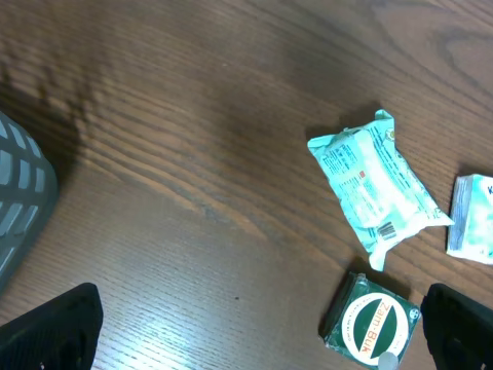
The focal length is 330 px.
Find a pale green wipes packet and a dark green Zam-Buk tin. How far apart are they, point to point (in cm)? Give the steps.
Pale green wipes packet: at (390, 209), depth ≈ 27.2 cm
Dark green Zam-Buk tin: at (372, 319), depth ≈ 26.9 cm
Gap in the image plane ≈ 9.0 cm
Depth gap = 27.2 - 26.9 = 0.3 cm
Total distance = sqrt(gap in the image plane^2 + depth gap^2) = sqrt(9.0^2 + 0.3^2) = 9.0 cm
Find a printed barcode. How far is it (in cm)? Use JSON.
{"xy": [387, 231], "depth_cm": 27.2}
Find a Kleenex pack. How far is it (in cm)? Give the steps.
Position in the image: (488, 198)
Opposite edges: (480, 261), (491, 177)
Size in pixels = sqrt((491 - 480)^2 + (261 - 177)^2) = 85 px
Actual size ≈ 7.4 cm
Depth = focal length * actual size / size in pixels = 330 * 7.4 / 85 = 28.7 cm
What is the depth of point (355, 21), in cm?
33.3
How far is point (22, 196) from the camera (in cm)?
21.2
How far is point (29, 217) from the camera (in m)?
0.23
